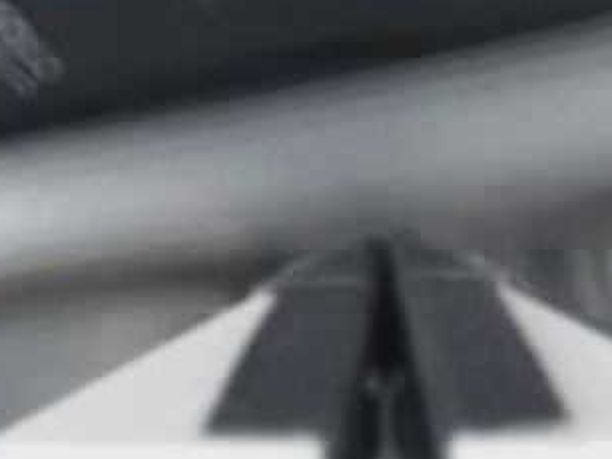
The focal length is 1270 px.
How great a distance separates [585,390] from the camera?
0.076m

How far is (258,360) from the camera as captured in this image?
0.084 metres

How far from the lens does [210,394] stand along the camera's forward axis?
7.8 cm

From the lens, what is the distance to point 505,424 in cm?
7.0

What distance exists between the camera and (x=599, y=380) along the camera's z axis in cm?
7.8

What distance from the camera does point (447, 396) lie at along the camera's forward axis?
0.076m

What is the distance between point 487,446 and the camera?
0.221ft

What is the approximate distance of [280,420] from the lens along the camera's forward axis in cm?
7.3

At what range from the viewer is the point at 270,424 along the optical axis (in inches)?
2.82
